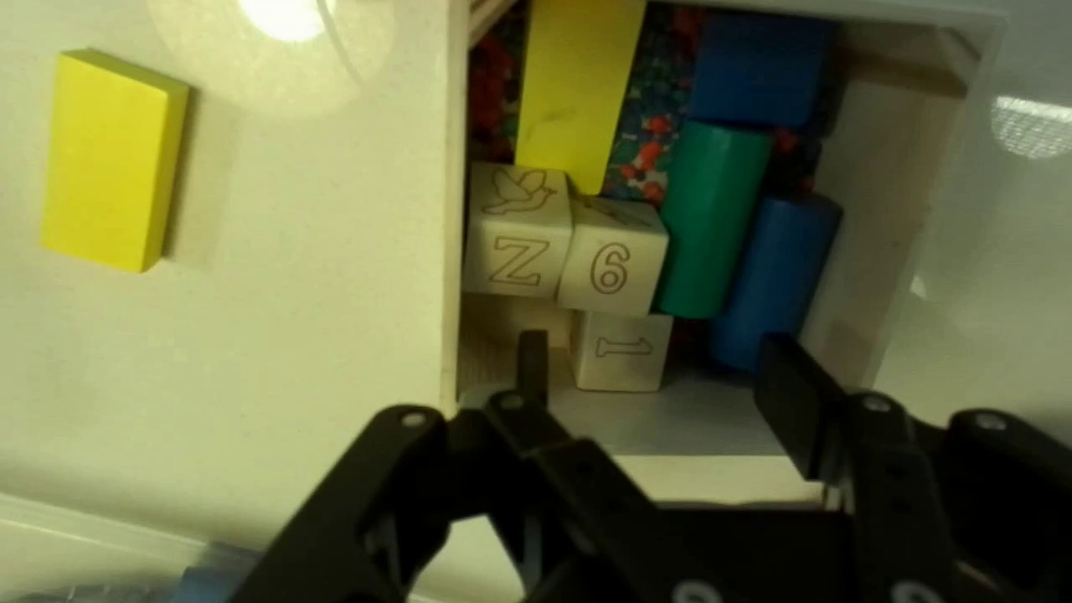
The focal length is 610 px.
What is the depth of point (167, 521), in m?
0.256
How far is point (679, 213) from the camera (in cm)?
19.2
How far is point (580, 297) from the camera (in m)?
0.189
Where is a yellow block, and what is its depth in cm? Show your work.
Position in the image: (108, 162)
Opposite edges: (91, 260), (127, 62)
Size in pixels = sqrt((127 - 91)**2 + (260 - 62)**2) = 201 px
Actual size ~ 6.1 cm
Depth = focal length * actual size / size in pixels = 610 * 6.1 / 201 = 18.5 cm
